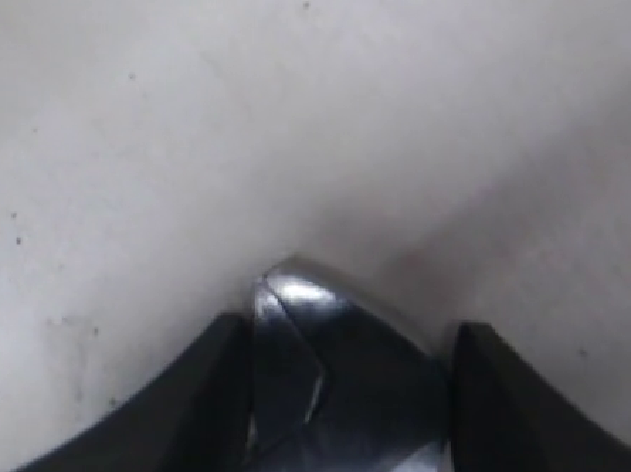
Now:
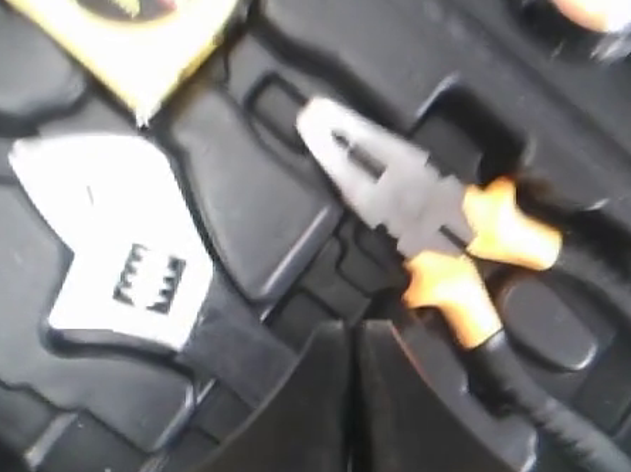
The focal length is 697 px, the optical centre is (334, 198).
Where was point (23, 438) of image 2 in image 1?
out of view
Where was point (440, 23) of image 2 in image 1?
out of view
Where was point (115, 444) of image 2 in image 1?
out of view
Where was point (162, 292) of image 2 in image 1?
out of view
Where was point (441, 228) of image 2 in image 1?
out of view
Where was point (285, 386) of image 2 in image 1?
on the gripper
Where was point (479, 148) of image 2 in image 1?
out of view
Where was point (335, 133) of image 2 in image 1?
out of view
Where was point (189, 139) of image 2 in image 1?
out of view
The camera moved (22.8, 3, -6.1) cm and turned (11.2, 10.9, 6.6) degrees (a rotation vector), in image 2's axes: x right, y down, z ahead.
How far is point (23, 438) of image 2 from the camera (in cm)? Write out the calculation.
Same point in image 1: out of view, so can't triangulate
Estimated depth ≈ 18.7 cm
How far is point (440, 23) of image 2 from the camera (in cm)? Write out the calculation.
Same point in image 1: out of view, so can't triangulate
Estimated depth ≈ 19.5 cm
